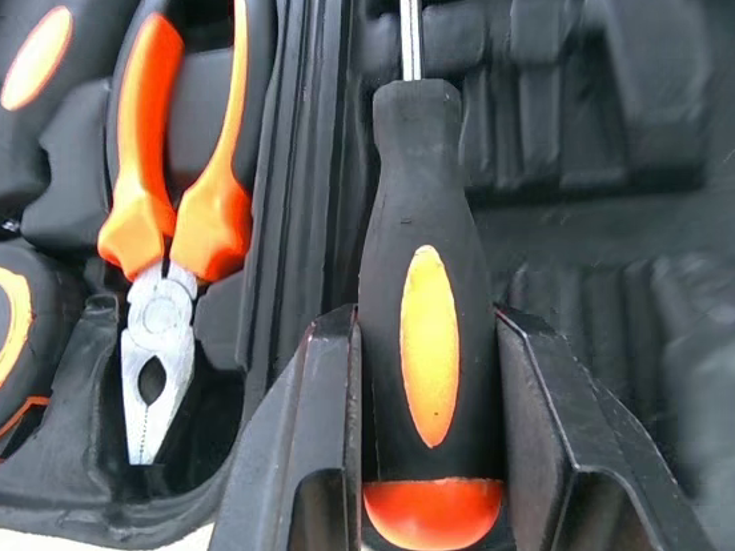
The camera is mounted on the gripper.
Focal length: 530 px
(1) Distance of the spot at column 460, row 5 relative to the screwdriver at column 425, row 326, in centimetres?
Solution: 10.3 cm
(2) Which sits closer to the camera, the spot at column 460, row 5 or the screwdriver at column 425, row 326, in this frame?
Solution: the screwdriver at column 425, row 326
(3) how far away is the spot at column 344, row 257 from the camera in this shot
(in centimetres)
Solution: 12.6 cm
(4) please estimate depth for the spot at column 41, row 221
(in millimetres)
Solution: 159 mm
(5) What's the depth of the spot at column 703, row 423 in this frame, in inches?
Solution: 3.7 in
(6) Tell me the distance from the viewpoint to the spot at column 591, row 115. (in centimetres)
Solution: 12.4 cm
